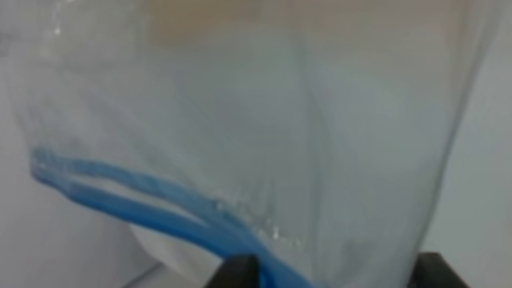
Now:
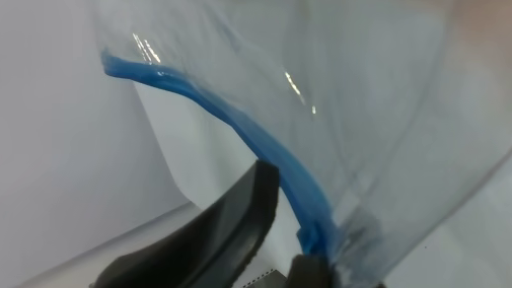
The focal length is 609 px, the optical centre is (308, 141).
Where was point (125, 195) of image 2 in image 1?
[93, 269]
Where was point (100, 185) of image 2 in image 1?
[66, 262]
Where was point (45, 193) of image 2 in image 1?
[10, 280]
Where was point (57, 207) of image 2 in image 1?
out of view
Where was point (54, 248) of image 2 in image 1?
out of view
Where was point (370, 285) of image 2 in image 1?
on the gripper
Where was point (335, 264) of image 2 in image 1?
on the gripper
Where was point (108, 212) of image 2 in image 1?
out of view
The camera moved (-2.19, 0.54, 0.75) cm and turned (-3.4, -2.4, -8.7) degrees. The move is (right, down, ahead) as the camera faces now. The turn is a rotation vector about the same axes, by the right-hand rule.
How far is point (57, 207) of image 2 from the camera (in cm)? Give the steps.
In image 1: out of view, so can't triangulate
Depth by eye ≈ 78.5 cm
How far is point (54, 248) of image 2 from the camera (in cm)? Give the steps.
In image 1: out of view, so can't triangulate
Depth by eye ≈ 81.6 cm
